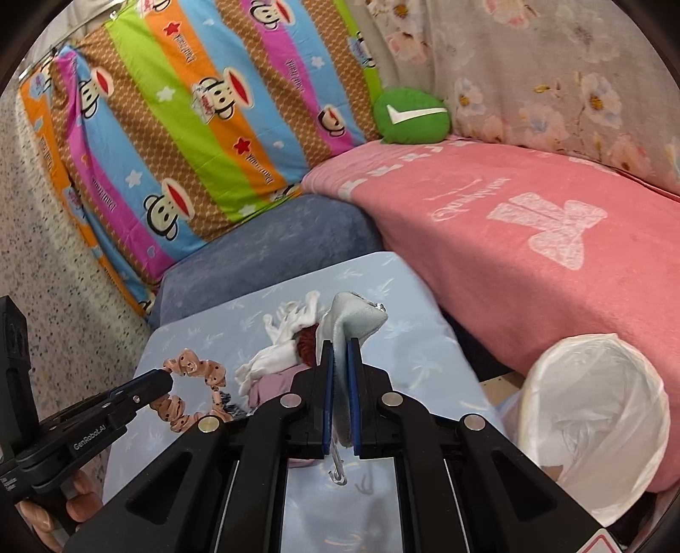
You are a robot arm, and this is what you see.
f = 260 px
[request] Looking at this photo, what's the depth of the pouch located at (353, 319)?
A. 127mm
B. 191mm
[reply] A. 127mm
[request] Please identify which of point (248, 79) and point (441, 337) is nearest the camera.
A. point (441, 337)
B. point (248, 79)
[reply] A. point (441, 337)
[request] which one closer to camera, point (117, 298) or point (552, 207)?
A. point (552, 207)
B. point (117, 298)
[reply] A. point (552, 207)
[request] which one closer to camera, point (522, 288) or point (291, 448)?
A. point (522, 288)
B. point (291, 448)
[reply] B. point (291, 448)
[request] What's the distance to point (165, 149) from the camera position?
A. 654mm
B. 1221mm
C. 350mm
[reply] A. 654mm
[request] Please give distance of the pouch located at (353, 319) from point (165, 149).
A. 116mm
B. 934mm
C. 466mm
D. 233mm
[reply] B. 934mm
[request] Let me check the distance from point (248, 79) to point (441, 337).
A. 1432mm
B. 991mm
[reply] B. 991mm
